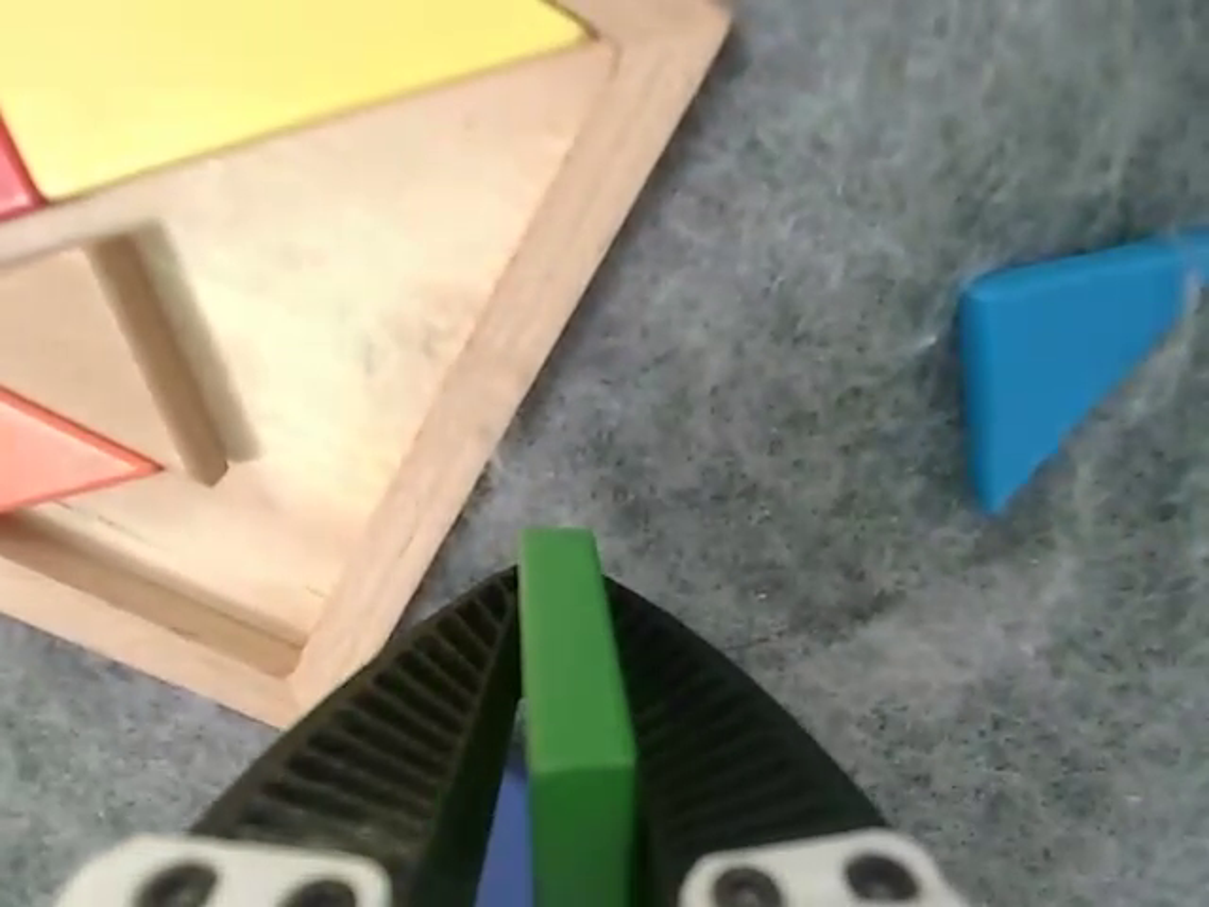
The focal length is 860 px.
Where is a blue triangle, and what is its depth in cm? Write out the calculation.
Pixel: (1058, 348)
Endpoints: (990, 272), (1113, 386)
Size in pixels = sqrt((1113 - 990)^2 + (386 - 272)^2) = 168 px
Physical size ≈ 2.4 cm
Distance from the camera = focal length * physical size / size in pixels = 860 * 2.4 / 168 = 12.3 cm
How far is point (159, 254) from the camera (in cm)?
11.7
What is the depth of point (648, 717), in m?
0.097
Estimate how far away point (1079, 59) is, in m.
0.113
